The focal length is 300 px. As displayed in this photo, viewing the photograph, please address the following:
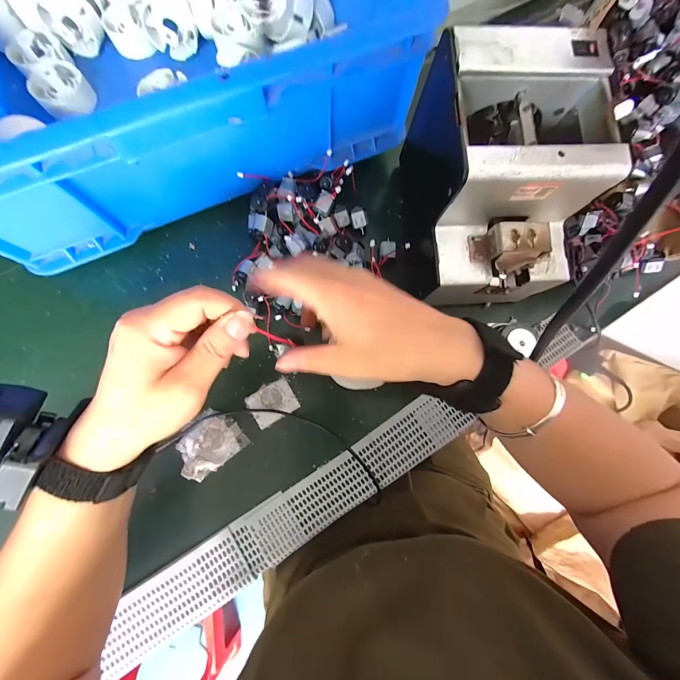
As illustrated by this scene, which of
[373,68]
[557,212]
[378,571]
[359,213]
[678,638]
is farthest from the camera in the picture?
[359,213]

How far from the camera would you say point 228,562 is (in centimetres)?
28.6

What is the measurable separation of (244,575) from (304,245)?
0.321 m

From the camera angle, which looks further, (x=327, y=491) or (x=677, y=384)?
(x=677, y=384)

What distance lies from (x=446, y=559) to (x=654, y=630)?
106 mm

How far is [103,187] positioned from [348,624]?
0.364 meters

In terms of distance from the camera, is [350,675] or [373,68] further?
[373,68]

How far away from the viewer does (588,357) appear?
0.753 meters

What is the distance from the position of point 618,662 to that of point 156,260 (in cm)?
44.4

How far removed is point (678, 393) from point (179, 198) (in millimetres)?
1032

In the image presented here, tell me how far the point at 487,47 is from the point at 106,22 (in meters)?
0.415

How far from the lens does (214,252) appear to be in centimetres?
33.3

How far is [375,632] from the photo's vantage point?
0.181 m

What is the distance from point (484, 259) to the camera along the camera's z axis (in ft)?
0.881

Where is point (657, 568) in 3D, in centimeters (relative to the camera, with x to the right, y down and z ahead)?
(17.4, 12.5, 16.6)

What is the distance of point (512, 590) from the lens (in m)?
0.187

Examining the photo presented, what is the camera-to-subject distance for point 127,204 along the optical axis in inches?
10.74

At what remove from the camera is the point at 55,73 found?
1.040ft

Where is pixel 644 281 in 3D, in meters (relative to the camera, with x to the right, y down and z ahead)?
(0.364, -0.070, 0.362)

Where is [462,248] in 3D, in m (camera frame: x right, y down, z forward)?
(0.109, -0.081, 0.270)

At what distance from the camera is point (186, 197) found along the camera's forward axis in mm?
298

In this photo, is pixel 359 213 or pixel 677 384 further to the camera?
pixel 677 384

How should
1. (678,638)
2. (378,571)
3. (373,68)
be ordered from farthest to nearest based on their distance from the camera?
(373,68) → (378,571) → (678,638)
